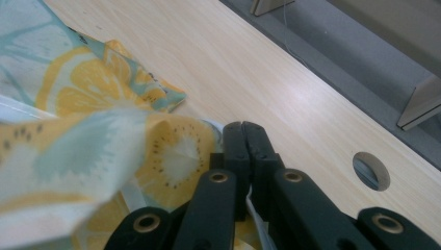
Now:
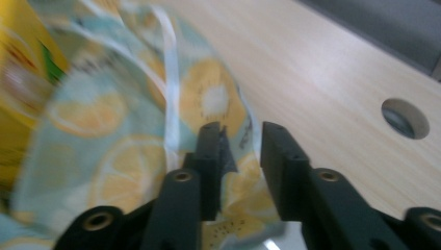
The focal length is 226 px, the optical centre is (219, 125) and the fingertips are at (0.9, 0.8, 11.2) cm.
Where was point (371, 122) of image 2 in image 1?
[343, 172]
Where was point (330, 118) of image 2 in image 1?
[309, 166]
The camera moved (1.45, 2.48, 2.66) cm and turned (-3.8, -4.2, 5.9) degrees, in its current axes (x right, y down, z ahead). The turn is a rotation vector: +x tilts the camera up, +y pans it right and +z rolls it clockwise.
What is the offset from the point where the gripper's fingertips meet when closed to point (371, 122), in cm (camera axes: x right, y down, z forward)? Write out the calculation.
Match in image 1: (343, 172)
Lens distortion: small
Without the rotation = (343, 172) rotated by (3.8, 4.2, -5.9) degrees = (368, 144)
Disparity in y = 144 − 122 = 22 px
Pixels from centre = 144 − 125 = 19 px
Depth = (focal length × move down − pixels from centre × move ahead) / disparity = (226 × 2.48 − 19 × 2.66) / 22 = (560.48 − 50.54) / 22 = 509.94 / 22 = 23.2 cm
Right of the camera ≈ 15.8 cm
Down from the camera ≈ -0.3 cm
Offset = (right, down, depth) − fingertips = (15.8, -0.3, 23.2) − (0.9, 0.8, 11.2) = (14.9, -1.1, 12.0) cm
Between the fingers? no
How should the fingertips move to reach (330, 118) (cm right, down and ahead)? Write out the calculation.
Match in image 1: (309, 166)
Lens distortion: small
Without the rotation = (309, 166) rotated by (3.8, 4.2, -5.9) degrees = (331, 141)
Disparity in y = 141 − 118 = 23 px
Pixels from centre = 141 − 125 = 16 px
Depth = (focal length × move down − pixels from centre × move ahead) / disparity = (226 × 2.48 − 16 × 2.66) / 23 = (560.48 − 42.56) / 23 = 517.92 / 23 = 22.5 cm
Right of the camera = (x − centre x) × depth / focal length = (330 − 219) × 22.5 / 226 = 11.1 cm
Down from the camera = (y − centre y) × depth / focal length = (118 − 125) × 22.5 / 226 = -0.7 cm
Offset = (right, down, depth) − fingertips = (11.1, -0.7, 22.5) − (0.9, 0.8, 11.2) = (10.2, -1.5, 11.3) cm
Between the fingers? no
